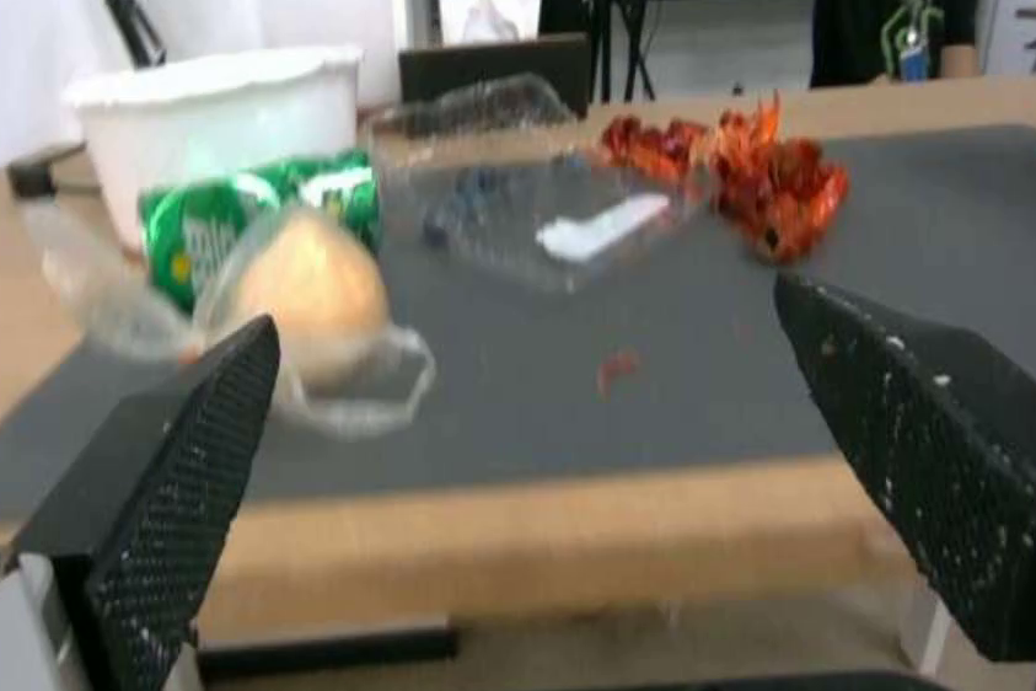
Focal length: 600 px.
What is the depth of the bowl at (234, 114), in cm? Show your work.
Actual span ≈ 19.8 cm
Endpoints: (96, 171), (357, 64)
Apparent span = √((357 - 96)² + (171 - 64)²) = 282 px
Depth = focal length × actual span / apparent span = 600 × 19.8 / 282 = 42.1 cm
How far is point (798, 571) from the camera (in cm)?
20.5
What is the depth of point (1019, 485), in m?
0.068
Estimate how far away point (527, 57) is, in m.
0.722
